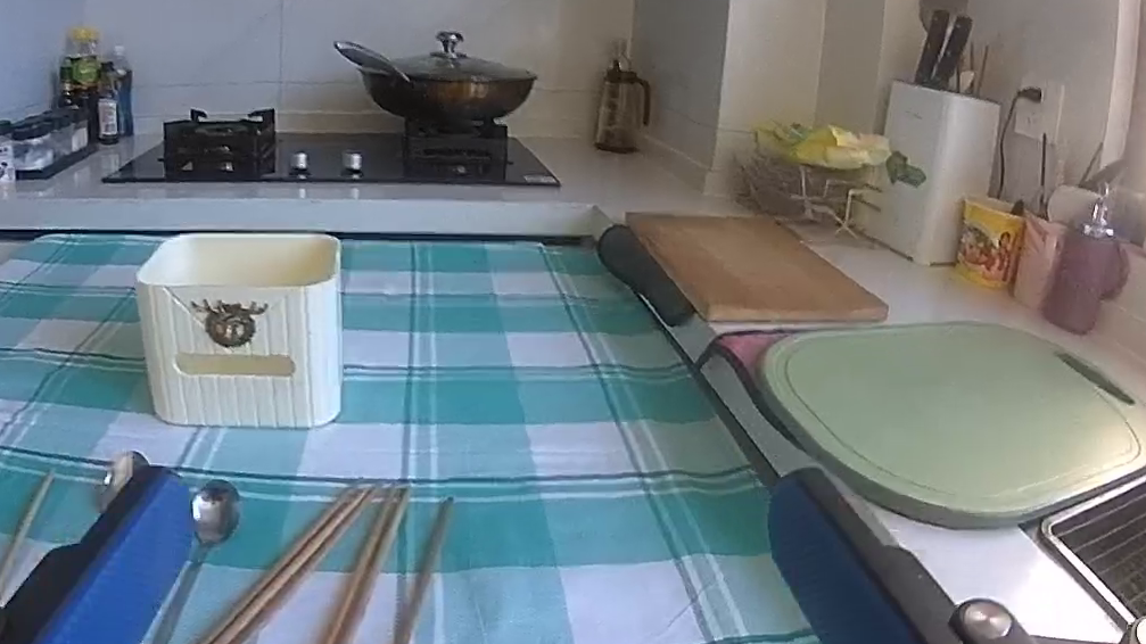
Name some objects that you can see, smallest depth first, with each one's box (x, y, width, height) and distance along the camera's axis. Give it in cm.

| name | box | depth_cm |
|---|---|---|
| wooden cutting board | [627, 214, 261, 109] | 72.3 |
| white knife block | [863, 82, 136, 183] | 78.7 |
| black wok | [335, 31, 200, 96] | 112.7 |
| black gas stove | [104, 110, 455, 78] | 116.6 |

